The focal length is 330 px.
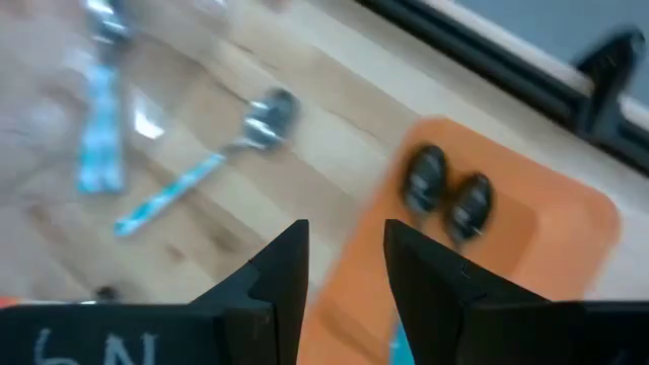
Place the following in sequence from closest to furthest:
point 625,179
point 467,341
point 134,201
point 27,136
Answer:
point 467,341
point 625,179
point 134,201
point 27,136

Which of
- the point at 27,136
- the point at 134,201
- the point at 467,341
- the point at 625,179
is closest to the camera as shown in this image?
the point at 467,341

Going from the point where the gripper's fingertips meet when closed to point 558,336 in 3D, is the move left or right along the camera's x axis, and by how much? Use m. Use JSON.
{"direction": "right", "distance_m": 0.019}

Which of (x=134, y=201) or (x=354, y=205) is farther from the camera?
(x=134, y=201)

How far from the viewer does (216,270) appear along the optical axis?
288 mm

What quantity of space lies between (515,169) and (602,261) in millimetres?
87

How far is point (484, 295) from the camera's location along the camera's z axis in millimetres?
61

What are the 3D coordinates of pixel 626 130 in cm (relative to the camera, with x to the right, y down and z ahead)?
(20.7, -3.3, 22.3)

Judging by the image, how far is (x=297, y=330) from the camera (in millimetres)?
82

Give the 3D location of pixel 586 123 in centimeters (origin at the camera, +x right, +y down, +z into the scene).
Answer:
(18.5, -3.9, 22.9)

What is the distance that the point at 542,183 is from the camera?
247 mm

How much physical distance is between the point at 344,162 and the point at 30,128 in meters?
0.33

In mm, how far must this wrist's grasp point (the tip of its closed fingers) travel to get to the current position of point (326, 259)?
170

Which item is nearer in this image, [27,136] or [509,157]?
[509,157]

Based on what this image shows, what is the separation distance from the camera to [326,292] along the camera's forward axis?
10.59 inches

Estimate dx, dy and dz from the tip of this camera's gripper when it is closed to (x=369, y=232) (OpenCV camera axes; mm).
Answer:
(27, 25, 158)

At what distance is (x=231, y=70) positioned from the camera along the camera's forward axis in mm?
306

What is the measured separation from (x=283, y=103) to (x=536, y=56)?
0.20 metres

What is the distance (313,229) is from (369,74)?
0.14 m

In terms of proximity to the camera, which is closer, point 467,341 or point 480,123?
point 467,341

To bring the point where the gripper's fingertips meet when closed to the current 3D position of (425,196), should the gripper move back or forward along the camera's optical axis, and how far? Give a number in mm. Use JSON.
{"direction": "forward", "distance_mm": 136}

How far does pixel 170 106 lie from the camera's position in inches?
12.35

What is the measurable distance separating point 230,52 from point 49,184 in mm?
228

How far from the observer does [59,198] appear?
1.070 ft

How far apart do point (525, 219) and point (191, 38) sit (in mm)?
334

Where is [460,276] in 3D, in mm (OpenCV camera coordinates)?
(29, 20, 69)

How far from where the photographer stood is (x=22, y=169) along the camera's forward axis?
1.109 feet
